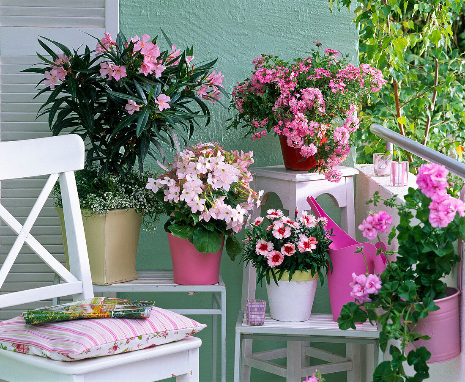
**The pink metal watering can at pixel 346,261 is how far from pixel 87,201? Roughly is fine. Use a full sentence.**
Going straight from pixel 87,201 to the pink metal watering can at pixel 346,261 covers 0.7 m.

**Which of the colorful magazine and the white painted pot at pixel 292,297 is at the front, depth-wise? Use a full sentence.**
Measured from the camera, the closer of the colorful magazine and the white painted pot at pixel 292,297 is the colorful magazine.

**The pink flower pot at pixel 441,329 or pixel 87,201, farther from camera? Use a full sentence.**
Given the pink flower pot at pixel 441,329 and pixel 87,201, the farther one from the lens is pixel 87,201.

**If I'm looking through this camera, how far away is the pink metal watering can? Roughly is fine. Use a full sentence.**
The distance from the camera to the pink metal watering can is 1.8 m.

